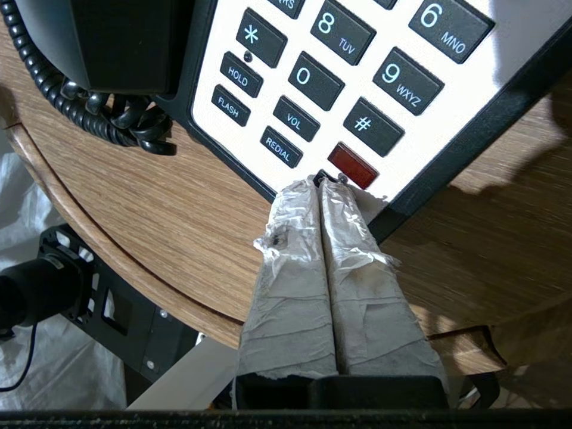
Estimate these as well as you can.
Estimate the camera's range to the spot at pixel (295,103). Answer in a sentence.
In camera coordinates, the spot at pixel (295,103) has a depth of 10.7 cm.

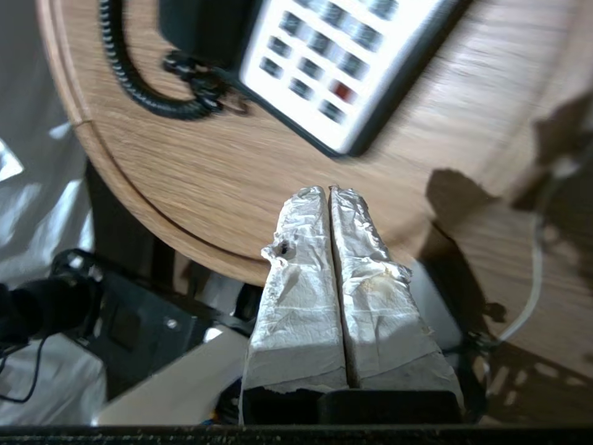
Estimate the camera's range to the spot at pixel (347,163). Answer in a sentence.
In camera coordinates, the spot at pixel (347,163) has a depth of 25.0 cm.

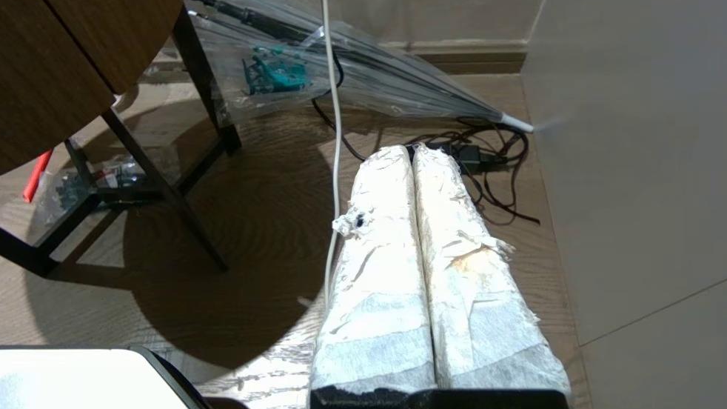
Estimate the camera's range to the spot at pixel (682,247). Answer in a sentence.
In camera coordinates, the spot at pixel (682,247) has a depth of 45.4 cm.

